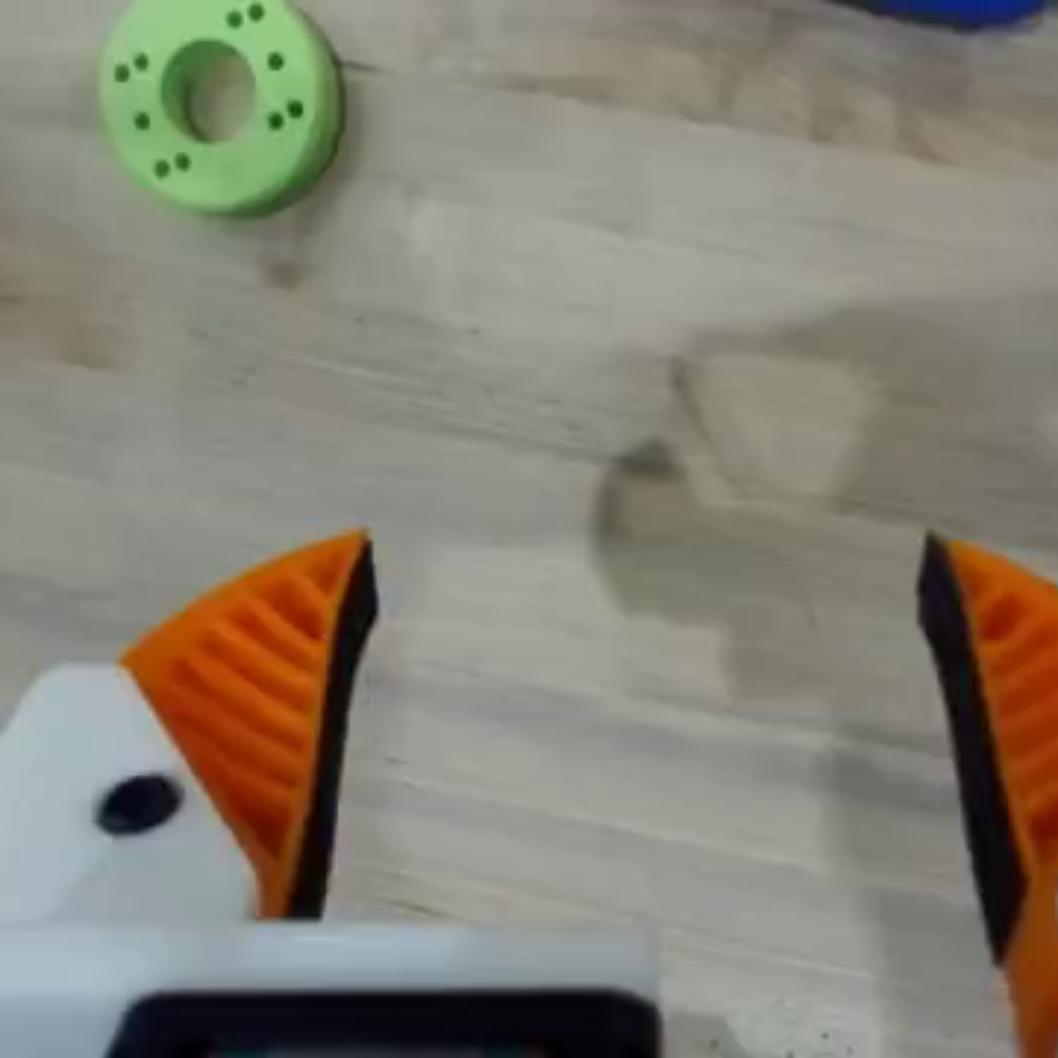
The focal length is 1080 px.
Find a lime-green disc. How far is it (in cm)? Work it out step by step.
Location: (236, 177)
Edge pixels: (101, 107), (342, 107)
Span in pixels = 342 - 101 = 241 px
Actual span ≈ 9.2 cm
Depth = focal length * actual span / span in pixels = 1080 * 9.2 / 241 = 41.2 cm
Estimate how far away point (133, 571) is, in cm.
45.3
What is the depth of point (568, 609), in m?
0.439
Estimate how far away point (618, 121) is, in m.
0.414
